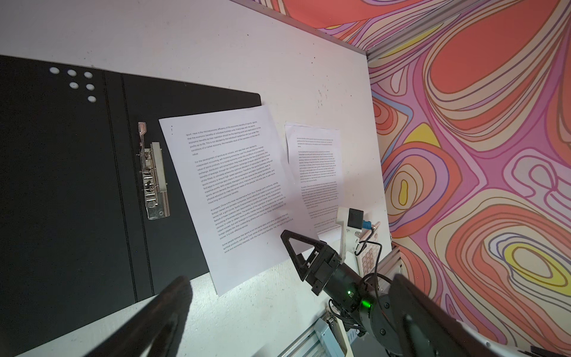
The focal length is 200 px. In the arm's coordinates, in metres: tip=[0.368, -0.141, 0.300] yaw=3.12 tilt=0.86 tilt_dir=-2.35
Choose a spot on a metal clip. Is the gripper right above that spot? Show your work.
Metal clip: at (155, 196)
Where the gripper would land: (171, 228)
Error right in the image ≈ -0.023 m
Error up in the image ≈ 0.047 m
Image right, in the arm's axes = (cos(yaw), sin(yaw)) = (cos(3.12), sin(3.12)) = (-1.000, 0.022)
Image up, in the arm's axes = (-sin(yaw), cos(yaw)) = (-0.022, -1.000)
Move = error right × image right + error up × image up = -0.023 × (-1.000, 0.022) + 0.047 × (-0.022, -1.000) = (0.022, -0.048) m
New position = tip + move = (0.368, -0.141) + (0.022, -0.048) = (0.390, -0.189) m
Length of the move = √(0.022² + (-0.048)²) = 0.053 m
Lined up (within 0.02 m)? 0.053 ≥ 0.02, so no
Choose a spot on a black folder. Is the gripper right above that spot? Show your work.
Black folder: at (88, 257)
Where the gripper would land: (171, 228)
Error right in the image ≈ -0.091 m
Error up in the image ≈ -0.026 m
Image right, in the arm's axes = (cos(yaw), sin(yaw)) = (cos(3.12), sin(3.12)) = (-1.000, 0.022)
Image up, in the arm's axes = (-sin(yaw), cos(yaw)) = (-0.022, -1.000)
Move = error right × image right + error up × image up = -0.091 × (-1.000, 0.022) + (-0.026) × (-0.022, -1.000) = (0.092, 0.024) m
New position = tip + move = (0.368, -0.141) + (0.092, 0.024) = (0.460, -0.117) m
Length of the move = √(0.092² + 0.024²) = 0.095 m
Lined up (within 0.02 m)? 0.095 ≥ 0.02, so no
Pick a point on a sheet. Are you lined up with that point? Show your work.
Sheet: at (242, 196)
Where the gripper would land: (171, 228)
Error right in the image ≈ 0.121 m
Error up in the image ≈ 0.048 m
Image right, in the arm's axes = (cos(yaw), sin(yaw)) = (cos(3.12), sin(3.12)) = (-1.000, 0.022)
Image up, in the arm's axes = (-sin(yaw), cos(yaw)) = (-0.022, -1.000)
Move = error right × image right + error up × image up = 0.121 × (-1.000, 0.022) + 0.048 × (-0.022, -1.000) = (-0.122, -0.045) m
New position = tip + move = (0.368, -0.141) + (-0.122, -0.045) = (0.246, -0.186) m
Length of the move = √((-0.122)² + (-0.045)²) = 0.130 m
Lined up (within 0.02 m)? 0.130 ≥ 0.02, so no
